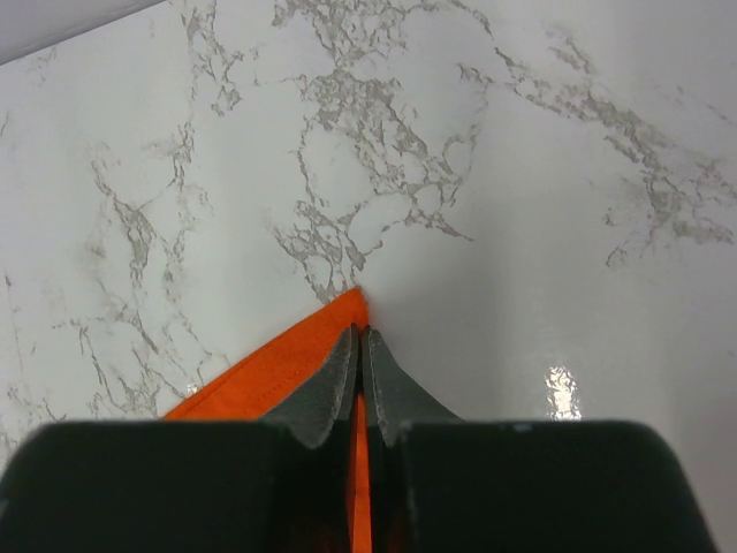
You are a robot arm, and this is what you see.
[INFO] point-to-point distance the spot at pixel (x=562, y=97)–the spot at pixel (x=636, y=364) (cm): 8.3
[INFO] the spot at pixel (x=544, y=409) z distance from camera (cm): 14.0
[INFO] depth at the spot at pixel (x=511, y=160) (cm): 14.0
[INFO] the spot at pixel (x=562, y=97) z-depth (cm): 13.6
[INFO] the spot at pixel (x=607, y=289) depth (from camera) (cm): 13.5
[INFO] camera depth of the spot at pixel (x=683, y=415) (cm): 13.1
